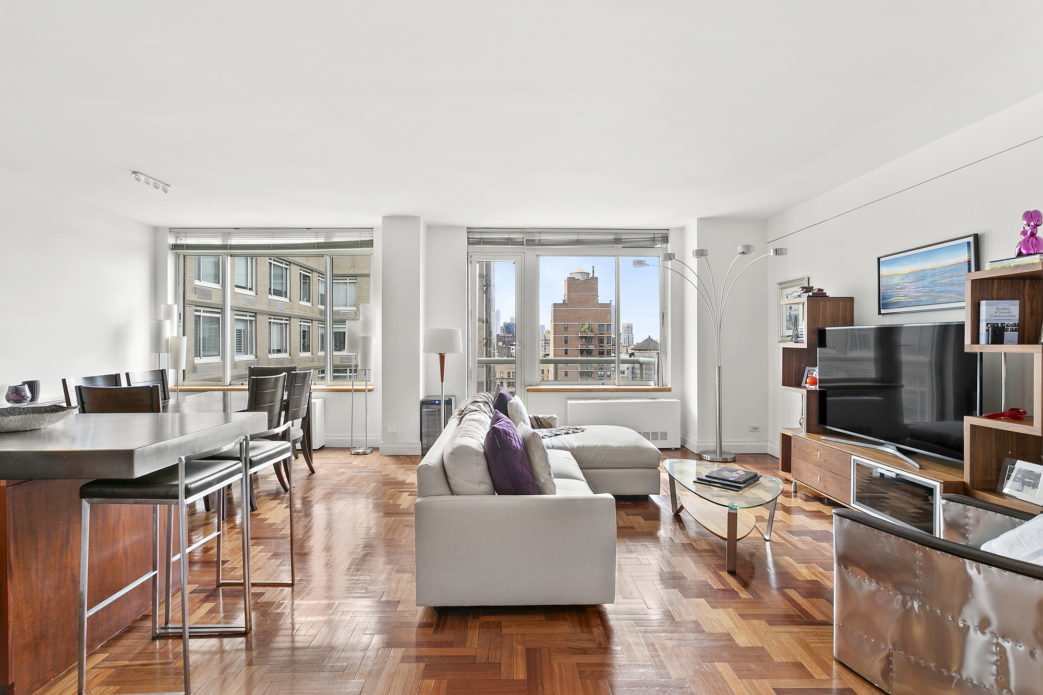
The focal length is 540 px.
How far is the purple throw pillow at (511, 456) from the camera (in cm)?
255.1
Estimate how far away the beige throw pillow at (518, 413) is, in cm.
403.9
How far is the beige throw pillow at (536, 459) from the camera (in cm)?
265.4
